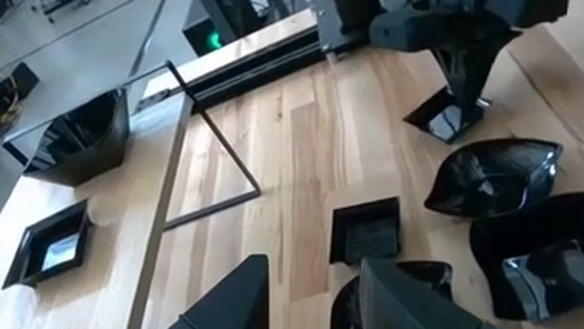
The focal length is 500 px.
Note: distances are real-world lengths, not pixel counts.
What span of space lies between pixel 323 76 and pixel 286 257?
1.086 ft

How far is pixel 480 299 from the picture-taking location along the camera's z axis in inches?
14.46

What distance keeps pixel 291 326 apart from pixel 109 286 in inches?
6.66

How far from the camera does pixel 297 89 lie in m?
0.74

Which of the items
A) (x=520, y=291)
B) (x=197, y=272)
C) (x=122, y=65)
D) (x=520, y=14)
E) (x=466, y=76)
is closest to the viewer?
(x=520, y=291)

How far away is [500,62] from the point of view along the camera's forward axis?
1.909 ft

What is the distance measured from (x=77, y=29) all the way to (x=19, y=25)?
2.440ft

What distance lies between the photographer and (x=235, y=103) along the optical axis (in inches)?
31.30

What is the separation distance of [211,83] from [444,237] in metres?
0.54

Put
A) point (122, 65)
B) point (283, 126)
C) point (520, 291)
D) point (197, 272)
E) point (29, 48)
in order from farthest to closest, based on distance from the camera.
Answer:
point (29, 48) > point (122, 65) > point (283, 126) > point (197, 272) > point (520, 291)

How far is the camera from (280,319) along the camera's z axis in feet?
1.44

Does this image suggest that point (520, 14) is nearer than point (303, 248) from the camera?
Yes

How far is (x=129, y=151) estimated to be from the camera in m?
0.46

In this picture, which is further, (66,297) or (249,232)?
(249,232)

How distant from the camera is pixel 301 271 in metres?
0.47

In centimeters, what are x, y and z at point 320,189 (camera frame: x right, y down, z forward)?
(3.1, 2.9, 55.2)

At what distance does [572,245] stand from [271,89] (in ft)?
1.66

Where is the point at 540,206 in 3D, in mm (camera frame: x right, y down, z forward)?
(183, 32, 370)

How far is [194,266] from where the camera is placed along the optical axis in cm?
54.9

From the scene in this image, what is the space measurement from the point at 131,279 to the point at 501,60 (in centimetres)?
47.5

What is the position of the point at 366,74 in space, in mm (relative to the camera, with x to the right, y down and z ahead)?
(100, -121, 686)

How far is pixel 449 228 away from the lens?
43.4 cm

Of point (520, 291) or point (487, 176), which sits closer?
point (520, 291)
